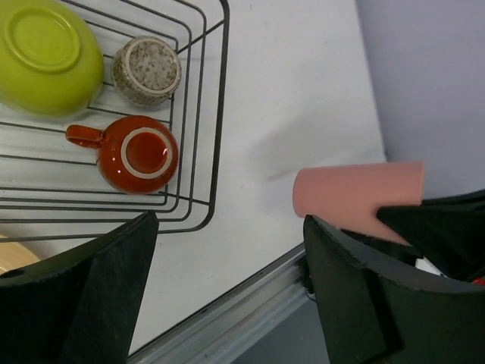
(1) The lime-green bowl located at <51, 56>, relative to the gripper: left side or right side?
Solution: Left.
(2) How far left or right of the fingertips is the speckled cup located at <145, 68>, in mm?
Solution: Left by 98 mm.
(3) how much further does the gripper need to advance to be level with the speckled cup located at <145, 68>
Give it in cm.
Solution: 20.9 cm.
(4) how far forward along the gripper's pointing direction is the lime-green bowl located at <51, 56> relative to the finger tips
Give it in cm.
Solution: 15.7 cm.
